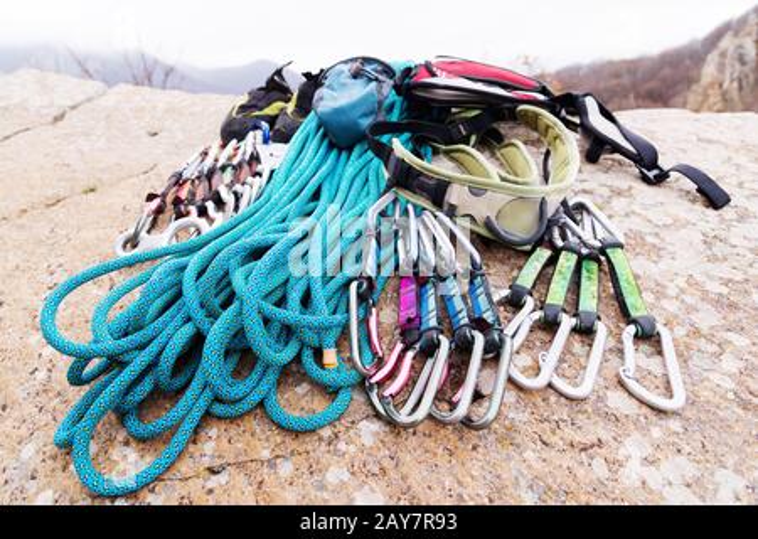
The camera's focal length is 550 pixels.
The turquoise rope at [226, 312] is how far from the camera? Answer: Approximately 51.9 centimeters.
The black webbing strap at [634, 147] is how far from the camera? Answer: Approximately 86.5 centimeters.
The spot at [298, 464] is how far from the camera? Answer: Approximately 47.8 centimeters.
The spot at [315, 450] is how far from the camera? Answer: Approximately 48.6 centimeters.
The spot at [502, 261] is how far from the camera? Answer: Approximately 67.4 centimeters.
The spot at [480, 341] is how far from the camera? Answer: Approximately 51.1 centimeters.
